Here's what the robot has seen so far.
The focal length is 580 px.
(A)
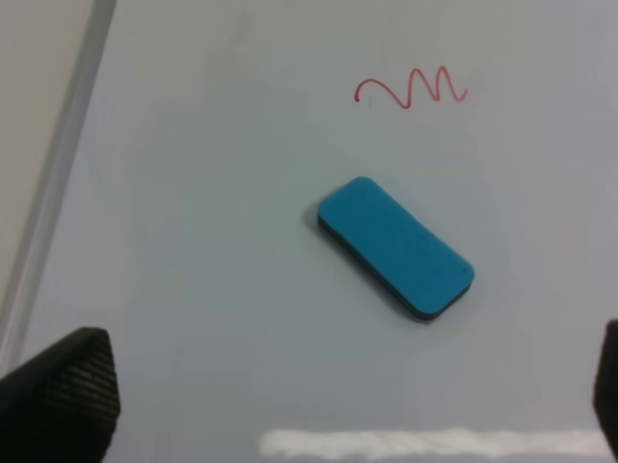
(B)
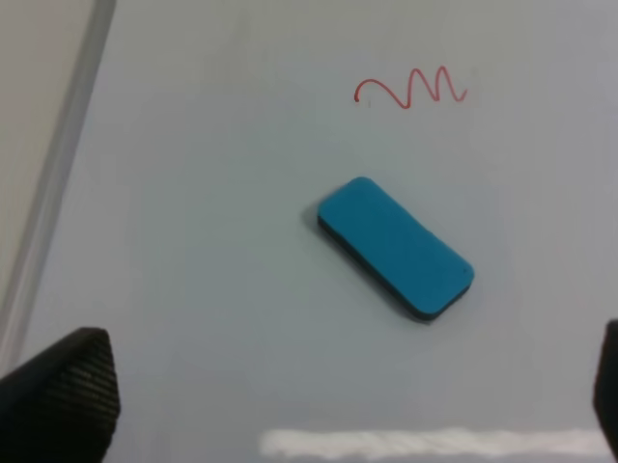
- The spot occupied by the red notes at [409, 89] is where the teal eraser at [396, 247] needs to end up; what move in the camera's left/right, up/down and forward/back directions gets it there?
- right by 24mm, up by 126mm, forward by 94mm
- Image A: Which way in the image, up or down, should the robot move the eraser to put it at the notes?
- up
